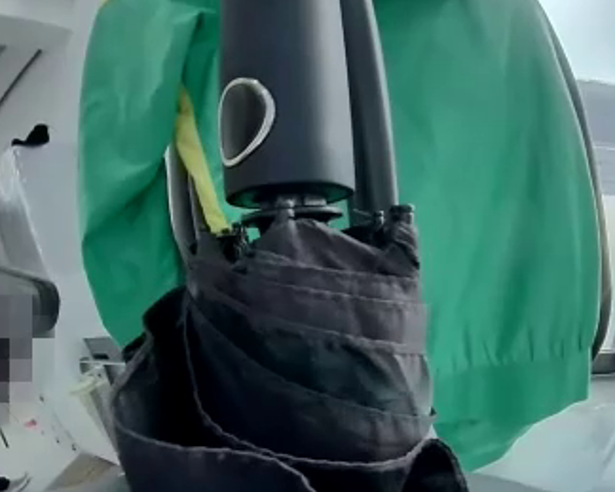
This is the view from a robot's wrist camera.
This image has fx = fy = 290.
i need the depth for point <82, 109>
It's 214 mm away.
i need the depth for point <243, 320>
It's 66 mm away.
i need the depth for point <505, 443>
It's 277 mm away.
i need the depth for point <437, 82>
It's 231 mm away.
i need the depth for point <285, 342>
It's 62 mm away.
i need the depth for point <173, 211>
It's 237 mm away.
